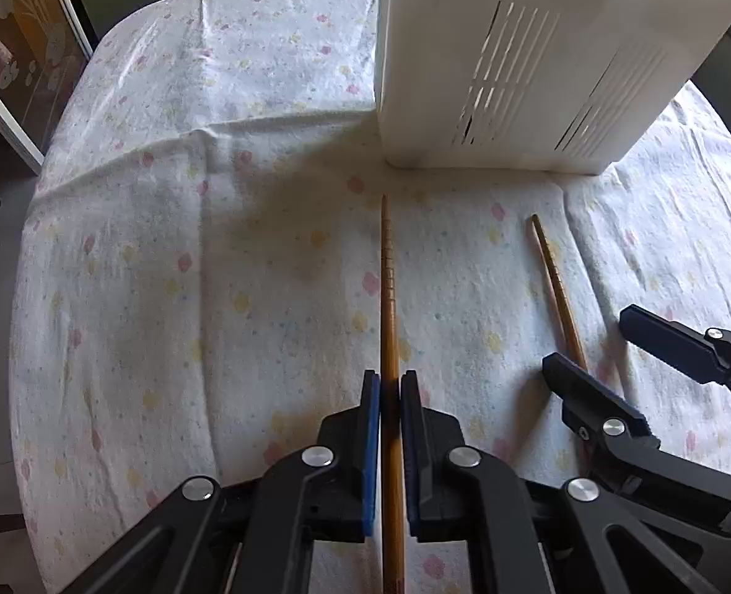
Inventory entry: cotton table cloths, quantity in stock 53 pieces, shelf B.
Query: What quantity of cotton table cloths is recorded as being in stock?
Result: The recorded quantity in stock is 53 pieces.
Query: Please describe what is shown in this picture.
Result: Black gripper fingers are positioned around a slender wooden stick on a pale cloth with a pattern of coloured spots, with a second wooden stick and a white slotted container nearby.
Query: Hey, which is nearer the camera, the spot at column 106, row 305 or the white slotted utensil holder at column 515, row 39?
Result: the white slotted utensil holder at column 515, row 39
Query: Report the depth value at the wooden chopstick at column 388, row 280.
Result: 14.7 centimeters
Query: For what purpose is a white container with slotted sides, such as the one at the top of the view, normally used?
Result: Holding or storing items.
Query: how far away is the spot at column 473, row 199 from the camera in this shot
Result: 17.1 centimeters
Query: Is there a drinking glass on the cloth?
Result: No, there is not.
Query: Judging from the image, how far is the white slotted utensil holder at column 515, row 39 from the wooden chopstick at column 388, row 280?
Result: 10.2 centimeters
